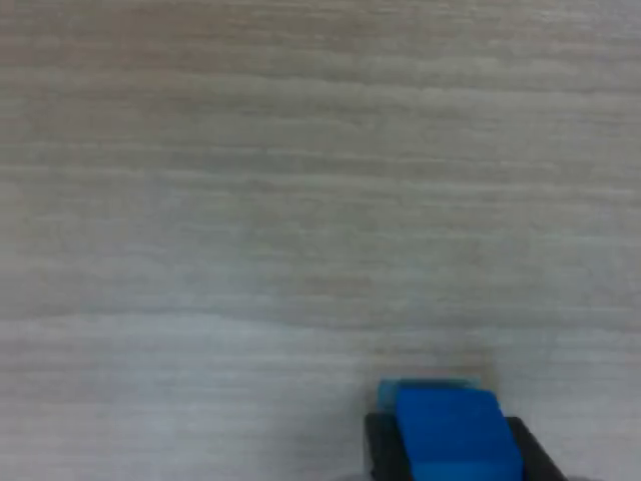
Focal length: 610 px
(1) Along the optical axis, what's the offset from the surface at x=72, y=184 to the surface at x=44, y=452?
a) 2.6 in
b) 1.4 in
Solution: b) 1.4 in
(2) Along the optical axis, what's the offset from the surface at x=305, y=100 to the surface at x=317, y=406?
a) 0.9 in
b) 1.4 in
Solution: b) 1.4 in
(3) Along the optical axis, what's the offset from the surface at x=514, y=62 to the surface at x=116, y=435?
a) 0.3 in
b) 1.7 in
c) 0.5 in
d) 0.9 in
Solution: b) 1.7 in
(4) Using depth, how far is the surface at x=72, y=184 from the surface at x=44, y=452?
a) 3.3 in
b) 1.8 in
Solution: a) 3.3 in
(5) Need depth of the surface at x=558, y=179 from the camera.
a) 2.7 in
b) 11.0 in
c) 5.5 in
Solution: c) 5.5 in
(6) distance from the surface at x=317, y=406 to the surface at x=116, y=435?
a) 2.2 in
b) 1.3 in
Solution: a) 2.2 in
